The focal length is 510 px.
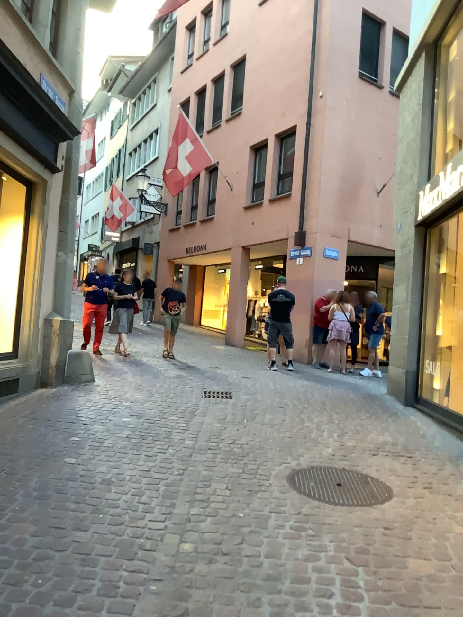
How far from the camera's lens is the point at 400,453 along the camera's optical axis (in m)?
4.38

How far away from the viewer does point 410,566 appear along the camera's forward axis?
2.48 m

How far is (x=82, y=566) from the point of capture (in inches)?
91.0

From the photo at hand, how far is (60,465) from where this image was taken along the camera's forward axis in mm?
3510

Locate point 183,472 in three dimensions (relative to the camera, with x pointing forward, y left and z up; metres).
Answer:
(3.61, 0.33, -1.20)

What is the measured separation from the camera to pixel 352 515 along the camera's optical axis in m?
3.06

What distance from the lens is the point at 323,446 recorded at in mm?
4469

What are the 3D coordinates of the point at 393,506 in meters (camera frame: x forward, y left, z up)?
(3.24, -1.03, -1.29)

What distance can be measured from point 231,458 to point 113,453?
2.97 feet

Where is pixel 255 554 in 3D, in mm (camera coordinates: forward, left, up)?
(2529, -124, -1248)

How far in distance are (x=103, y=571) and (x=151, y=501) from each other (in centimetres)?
79

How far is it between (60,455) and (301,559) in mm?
1983

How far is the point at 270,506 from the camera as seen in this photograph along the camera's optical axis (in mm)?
3127

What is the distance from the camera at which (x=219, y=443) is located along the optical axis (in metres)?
4.36

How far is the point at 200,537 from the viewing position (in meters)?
2.67
